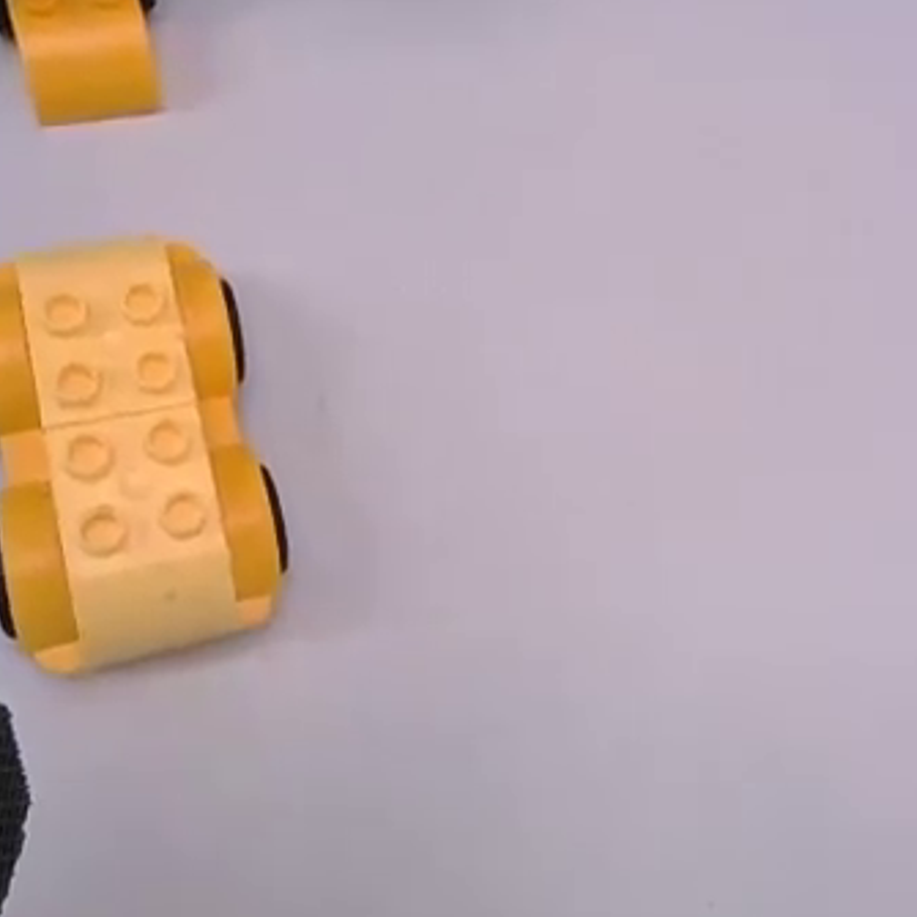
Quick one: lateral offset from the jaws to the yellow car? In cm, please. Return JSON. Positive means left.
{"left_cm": 8.2}
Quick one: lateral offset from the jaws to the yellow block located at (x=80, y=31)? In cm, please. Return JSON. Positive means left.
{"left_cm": 11.5}
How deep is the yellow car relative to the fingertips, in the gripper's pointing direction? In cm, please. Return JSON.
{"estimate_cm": 11.2}
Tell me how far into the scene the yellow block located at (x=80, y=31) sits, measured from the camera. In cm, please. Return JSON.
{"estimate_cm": 27.2}
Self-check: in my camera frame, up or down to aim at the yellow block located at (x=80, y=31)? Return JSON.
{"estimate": "up"}
